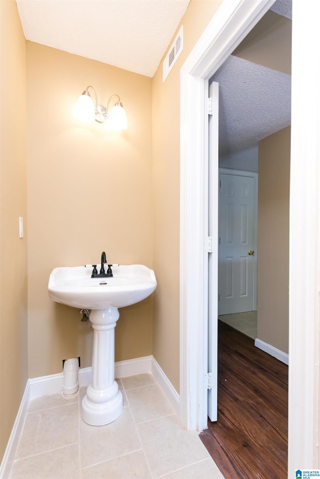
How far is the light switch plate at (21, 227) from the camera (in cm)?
140.9
